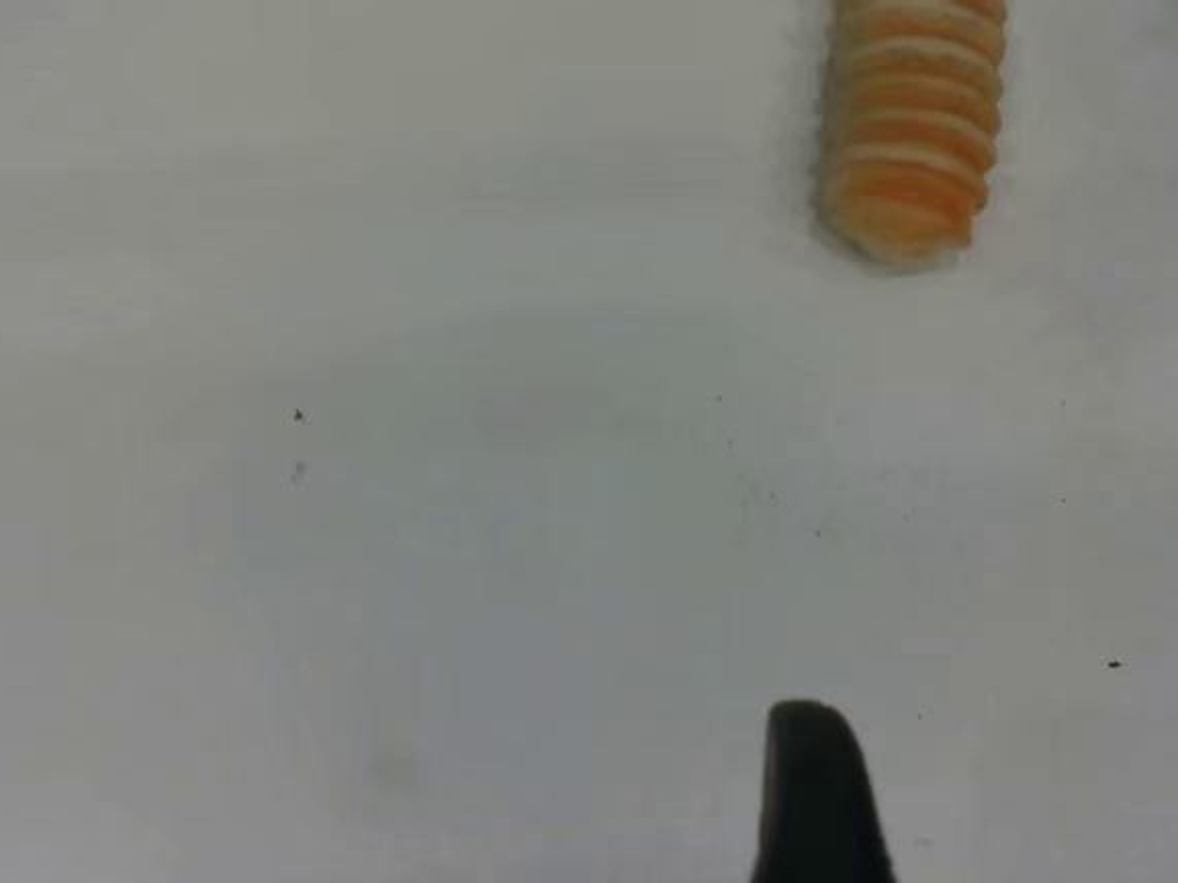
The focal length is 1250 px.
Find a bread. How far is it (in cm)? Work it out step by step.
Location: (915, 127)
Edges: (822, 126), (997, 137)
Size in the image = √((997 - 822)² + (137 - 126)²) = 175 px
Real size ≈ 6.4 cm
Distance from the camera = focal length × real size / size in the image = 1250 × 6.4 / 175 = 45.7 cm
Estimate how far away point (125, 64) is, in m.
0.509
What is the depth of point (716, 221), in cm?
48.3
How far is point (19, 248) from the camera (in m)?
0.483
